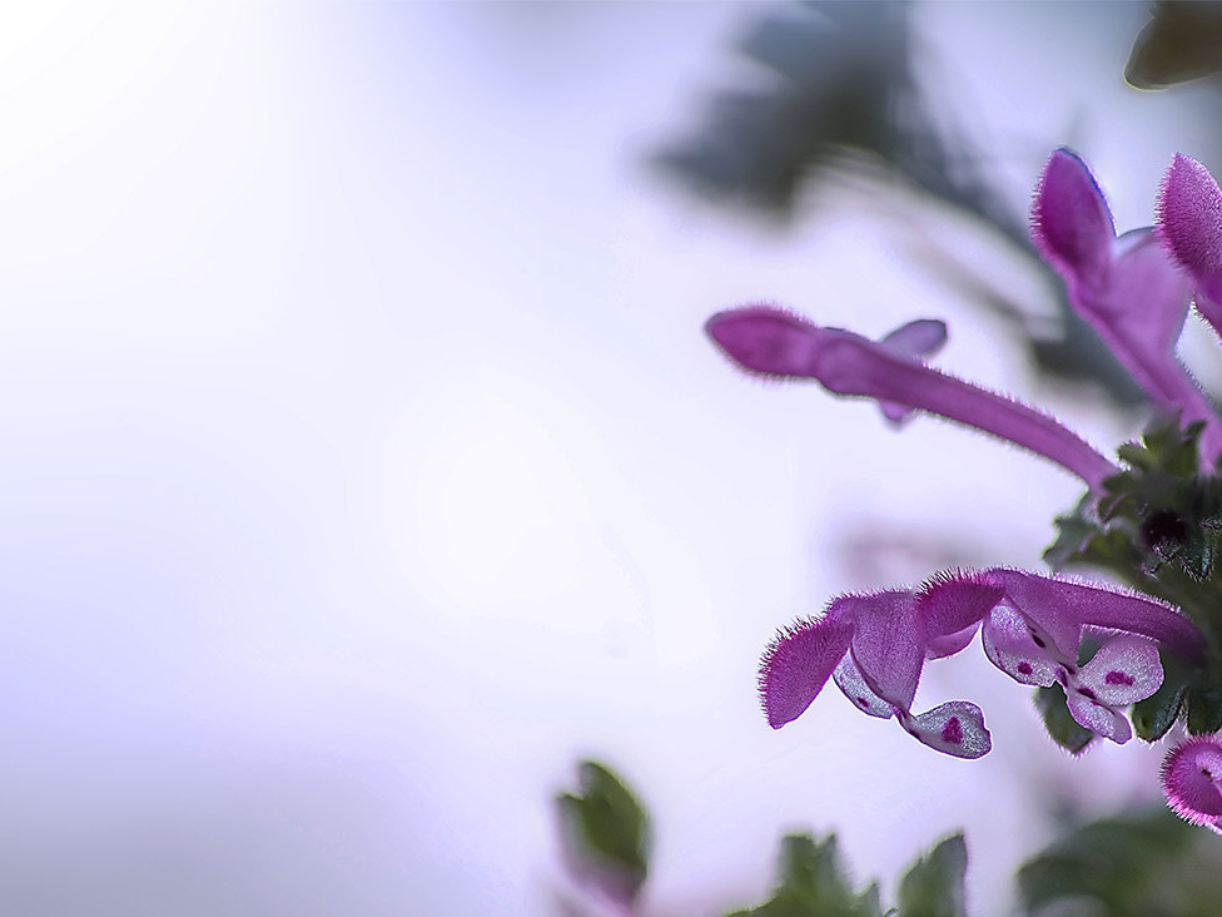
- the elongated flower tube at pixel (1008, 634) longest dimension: 1.7 centimeters
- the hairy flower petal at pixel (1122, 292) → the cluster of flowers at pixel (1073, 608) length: 1.5 centimeters
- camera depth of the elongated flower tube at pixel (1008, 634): 7.8 centimeters
